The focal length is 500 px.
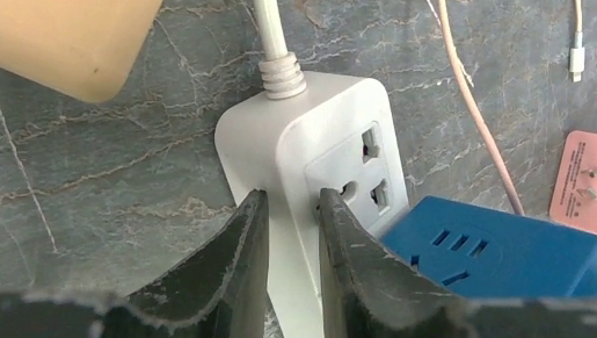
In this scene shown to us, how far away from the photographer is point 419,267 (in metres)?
0.153

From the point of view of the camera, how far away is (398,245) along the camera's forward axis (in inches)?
6.45

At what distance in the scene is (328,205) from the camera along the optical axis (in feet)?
0.417

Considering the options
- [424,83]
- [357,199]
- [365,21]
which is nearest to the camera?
[357,199]

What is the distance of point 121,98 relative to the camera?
5.44 inches

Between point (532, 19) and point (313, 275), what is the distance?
19.9cm

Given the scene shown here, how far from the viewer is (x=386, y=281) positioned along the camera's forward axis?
8.4 centimetres

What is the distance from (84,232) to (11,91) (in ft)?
0.141

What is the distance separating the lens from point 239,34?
0.156 metres

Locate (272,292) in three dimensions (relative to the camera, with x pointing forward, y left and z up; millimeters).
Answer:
(177, 9, -43)

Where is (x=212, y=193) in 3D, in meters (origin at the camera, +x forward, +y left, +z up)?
(0.164, 0.028, -0.008)

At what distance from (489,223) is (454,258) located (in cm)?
1.8

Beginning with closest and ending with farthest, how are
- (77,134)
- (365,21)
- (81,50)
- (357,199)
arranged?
(81,50)
(77,134)
(357,199)
(365,21)

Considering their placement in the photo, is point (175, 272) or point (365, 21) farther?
point (365, 21)

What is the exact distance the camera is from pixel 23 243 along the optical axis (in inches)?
5.18

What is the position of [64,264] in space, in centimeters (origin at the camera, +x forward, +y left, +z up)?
(13.9, 6.5, -2.6)

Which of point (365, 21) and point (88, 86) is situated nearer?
point (88, 86)

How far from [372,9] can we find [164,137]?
0.095 m

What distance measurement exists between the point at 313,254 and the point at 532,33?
0.643ft

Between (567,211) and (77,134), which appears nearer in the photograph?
(77,134)

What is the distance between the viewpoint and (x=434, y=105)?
227 mm

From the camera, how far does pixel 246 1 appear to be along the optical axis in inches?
6.09
